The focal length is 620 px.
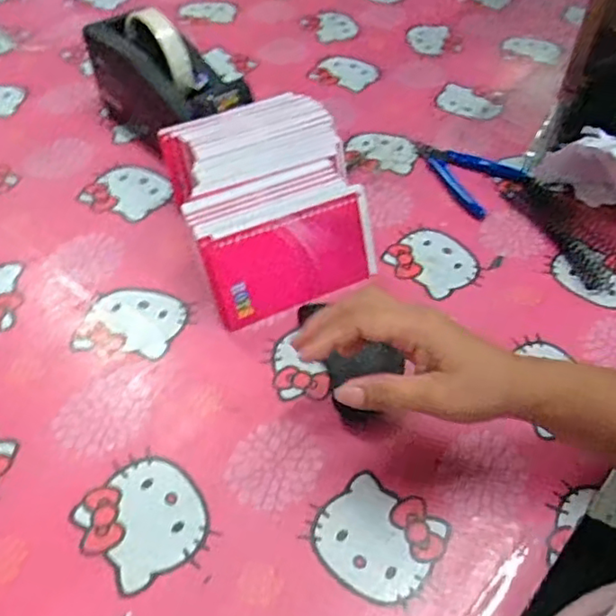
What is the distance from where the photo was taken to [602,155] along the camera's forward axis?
0.514 m

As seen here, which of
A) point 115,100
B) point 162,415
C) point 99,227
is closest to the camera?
point 162,415

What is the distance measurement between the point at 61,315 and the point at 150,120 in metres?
0.224

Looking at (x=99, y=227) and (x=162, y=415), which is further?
(x=99, y=227)

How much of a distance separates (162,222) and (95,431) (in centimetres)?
21.2

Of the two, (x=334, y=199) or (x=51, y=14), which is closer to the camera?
(x=334, y=199)

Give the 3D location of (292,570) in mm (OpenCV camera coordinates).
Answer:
(-9, 163, 383)

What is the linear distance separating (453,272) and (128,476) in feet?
1.029

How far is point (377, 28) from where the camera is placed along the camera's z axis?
2.745 ft

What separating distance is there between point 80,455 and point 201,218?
19.1 centimetres

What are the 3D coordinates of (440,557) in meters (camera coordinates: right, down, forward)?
(0.085, 0.160, 0.386)

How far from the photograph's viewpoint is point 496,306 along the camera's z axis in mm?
518

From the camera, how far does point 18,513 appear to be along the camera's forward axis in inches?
16.28

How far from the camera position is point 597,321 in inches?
20.04

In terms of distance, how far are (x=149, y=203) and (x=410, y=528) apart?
38.7 centimetres

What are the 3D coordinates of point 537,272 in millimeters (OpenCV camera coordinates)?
(208, -32, 543)

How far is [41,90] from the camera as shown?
733mm

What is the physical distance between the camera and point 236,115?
1.826 feet

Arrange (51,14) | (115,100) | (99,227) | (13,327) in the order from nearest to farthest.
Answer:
(13,327)
(99,227)
(115,100)
(51,14)

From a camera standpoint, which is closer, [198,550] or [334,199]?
[198,550]

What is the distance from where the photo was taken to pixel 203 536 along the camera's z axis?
40.0 cm

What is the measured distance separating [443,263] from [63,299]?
0.327 m

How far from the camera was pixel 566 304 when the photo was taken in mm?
521
